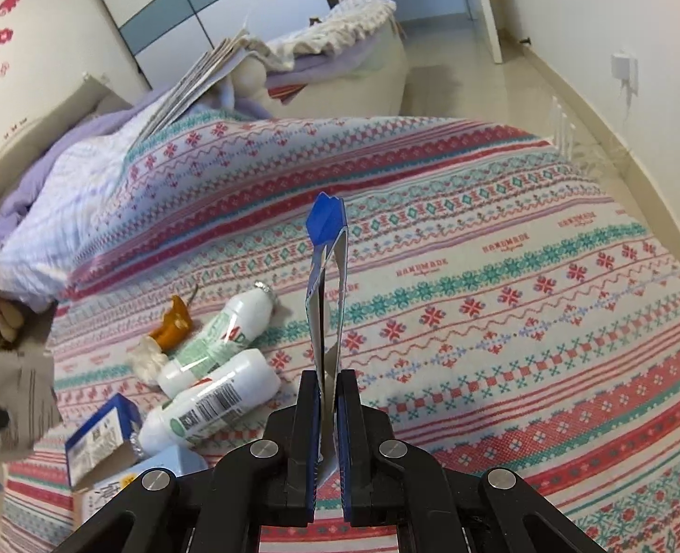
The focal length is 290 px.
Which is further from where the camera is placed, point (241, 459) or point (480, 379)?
point (480, 379)

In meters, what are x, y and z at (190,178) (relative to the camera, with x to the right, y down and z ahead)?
(-0.164, -0.109, 0.328)

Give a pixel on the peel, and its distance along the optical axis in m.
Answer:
(174, 329), 0.284 m

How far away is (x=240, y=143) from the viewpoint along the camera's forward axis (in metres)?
0.326

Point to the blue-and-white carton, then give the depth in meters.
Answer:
(103, 432), 0.208 meters

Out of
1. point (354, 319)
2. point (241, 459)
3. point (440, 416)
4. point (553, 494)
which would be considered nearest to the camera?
point (241, 459)

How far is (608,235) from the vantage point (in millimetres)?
219

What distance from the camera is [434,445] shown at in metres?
0.182

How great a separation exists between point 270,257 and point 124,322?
0.755 feet

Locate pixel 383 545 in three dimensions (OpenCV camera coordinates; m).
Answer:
(0.027, 0.155, 0.144)

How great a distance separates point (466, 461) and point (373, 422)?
125 millimetres

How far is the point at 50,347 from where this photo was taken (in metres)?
0.383

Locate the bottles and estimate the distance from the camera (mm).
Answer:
(216, 388), 203 mm

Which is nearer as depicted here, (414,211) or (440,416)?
(440,416)

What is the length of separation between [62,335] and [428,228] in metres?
0.559

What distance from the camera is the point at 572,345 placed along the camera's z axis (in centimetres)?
19.2

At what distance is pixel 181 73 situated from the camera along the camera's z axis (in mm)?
2121

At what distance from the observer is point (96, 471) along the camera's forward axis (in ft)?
0.623

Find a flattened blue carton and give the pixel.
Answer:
[326, 270]

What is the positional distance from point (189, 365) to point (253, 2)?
8.289 ft

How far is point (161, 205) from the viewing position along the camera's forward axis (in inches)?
13.40
